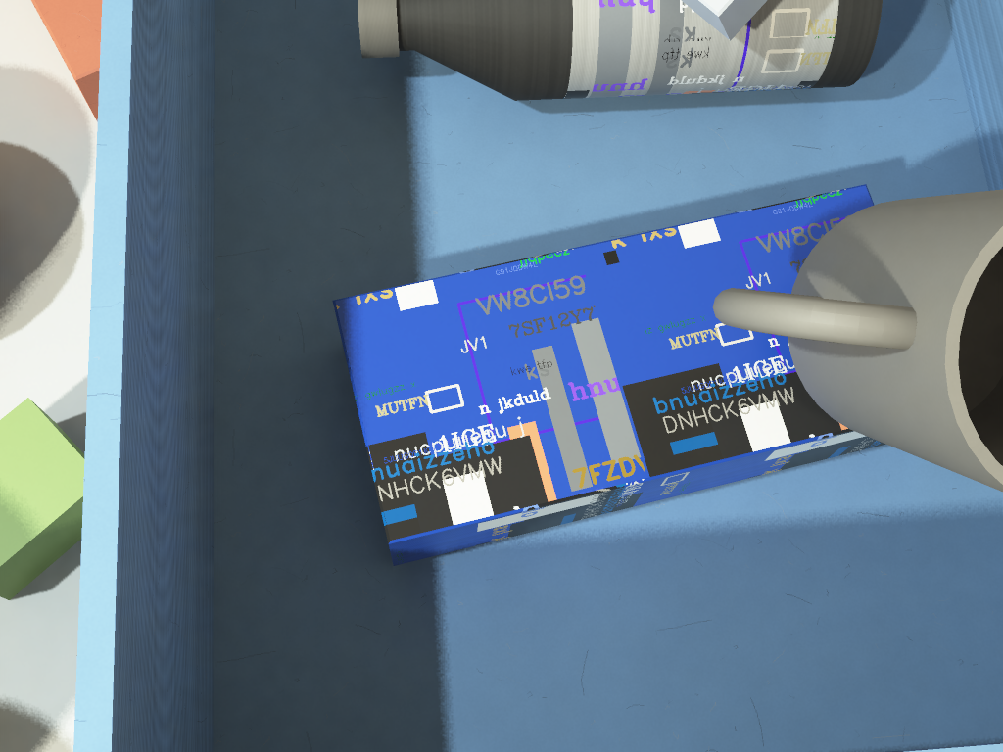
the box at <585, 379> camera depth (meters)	0.367
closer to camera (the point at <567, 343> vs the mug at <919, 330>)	mug at <919, 330>
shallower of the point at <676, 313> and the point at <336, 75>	point at <676, 313>
